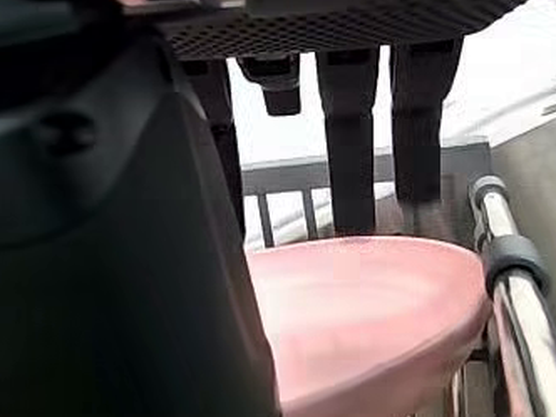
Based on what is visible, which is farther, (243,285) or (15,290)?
(243,285)

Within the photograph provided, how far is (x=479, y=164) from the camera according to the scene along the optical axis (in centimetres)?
25.2

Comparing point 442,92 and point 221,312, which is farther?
point 442,92

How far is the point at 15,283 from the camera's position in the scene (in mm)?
49

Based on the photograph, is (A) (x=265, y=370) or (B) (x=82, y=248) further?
(A) (x=265, y=370)

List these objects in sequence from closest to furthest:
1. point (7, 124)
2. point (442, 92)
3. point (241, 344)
point (7, 124) < point (241, 344) < point (442, 92)

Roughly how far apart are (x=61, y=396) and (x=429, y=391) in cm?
7.3

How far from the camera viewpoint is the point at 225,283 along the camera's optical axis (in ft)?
0.209

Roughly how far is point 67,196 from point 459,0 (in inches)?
2.01

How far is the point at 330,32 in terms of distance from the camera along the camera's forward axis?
0.073 metres

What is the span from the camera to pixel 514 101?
376 mm

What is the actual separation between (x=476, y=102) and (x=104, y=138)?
0.386 metres

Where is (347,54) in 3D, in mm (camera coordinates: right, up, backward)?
(17, 37, -118)

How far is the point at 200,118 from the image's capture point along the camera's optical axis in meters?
0.065

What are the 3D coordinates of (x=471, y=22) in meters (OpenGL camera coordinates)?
(0.028, 0.027, -0.070)

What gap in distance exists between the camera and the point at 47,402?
53mm

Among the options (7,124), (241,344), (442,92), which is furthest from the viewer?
(442,92)

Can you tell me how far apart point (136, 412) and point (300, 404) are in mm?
40

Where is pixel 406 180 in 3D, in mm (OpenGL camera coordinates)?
(41, 9, -159)

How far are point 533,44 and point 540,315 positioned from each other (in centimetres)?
34.1

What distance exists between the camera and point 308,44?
77mm

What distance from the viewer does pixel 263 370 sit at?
73 mm
